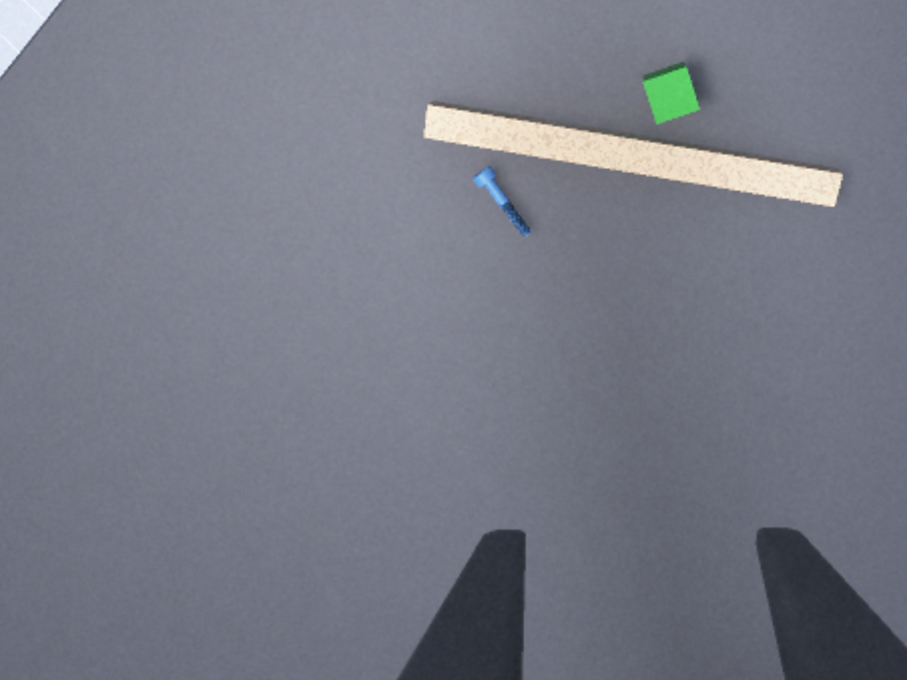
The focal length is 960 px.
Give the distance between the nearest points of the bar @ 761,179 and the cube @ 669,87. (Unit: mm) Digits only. 9
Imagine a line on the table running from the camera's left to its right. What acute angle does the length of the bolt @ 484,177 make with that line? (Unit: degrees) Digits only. 52
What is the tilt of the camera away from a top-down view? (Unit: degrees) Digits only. 26
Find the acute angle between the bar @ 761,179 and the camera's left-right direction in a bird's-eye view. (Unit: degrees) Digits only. 7
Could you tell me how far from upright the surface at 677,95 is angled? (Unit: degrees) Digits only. 90
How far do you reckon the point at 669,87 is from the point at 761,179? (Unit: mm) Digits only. 55
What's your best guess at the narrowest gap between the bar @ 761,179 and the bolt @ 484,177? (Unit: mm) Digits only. 9
